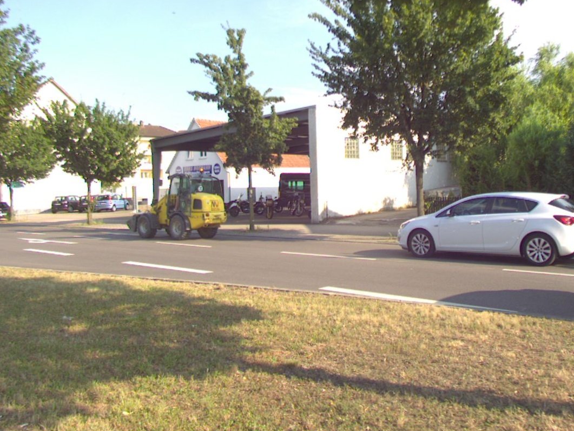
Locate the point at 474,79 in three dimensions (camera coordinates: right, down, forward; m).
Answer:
(5.23, -3.68, 14.62)

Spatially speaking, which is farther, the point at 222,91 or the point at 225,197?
the point at 222,91

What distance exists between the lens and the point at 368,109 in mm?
17184

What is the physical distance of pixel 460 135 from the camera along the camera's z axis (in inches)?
584

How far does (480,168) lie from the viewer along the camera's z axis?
22.6 metres

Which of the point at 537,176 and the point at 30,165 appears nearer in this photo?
the point at 537,176

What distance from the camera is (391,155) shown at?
27.4 meters

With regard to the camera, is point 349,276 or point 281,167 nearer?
point 349,276

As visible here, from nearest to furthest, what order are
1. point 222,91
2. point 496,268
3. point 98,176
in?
1. point 496,268
2. point 222,91
3. point 98,176

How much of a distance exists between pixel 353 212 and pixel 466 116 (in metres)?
10.5

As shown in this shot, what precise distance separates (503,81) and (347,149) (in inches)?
412

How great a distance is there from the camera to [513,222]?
10.7 m

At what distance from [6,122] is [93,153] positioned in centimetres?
2109

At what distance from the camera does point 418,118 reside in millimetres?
15881

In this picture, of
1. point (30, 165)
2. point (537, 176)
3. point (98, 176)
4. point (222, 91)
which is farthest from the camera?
point (30, 165)

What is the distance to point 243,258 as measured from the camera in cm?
1358

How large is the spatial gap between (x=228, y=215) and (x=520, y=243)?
10.4 meters

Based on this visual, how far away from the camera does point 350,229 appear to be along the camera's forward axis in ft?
71.9

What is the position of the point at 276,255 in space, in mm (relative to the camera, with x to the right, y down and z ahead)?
(-249, 994, 14066)

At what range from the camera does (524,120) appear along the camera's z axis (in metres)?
25.3

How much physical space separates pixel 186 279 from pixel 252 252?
16.2ft

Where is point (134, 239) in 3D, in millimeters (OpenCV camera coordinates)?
(-5926, 916, 21620)

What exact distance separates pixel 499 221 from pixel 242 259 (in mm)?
6034
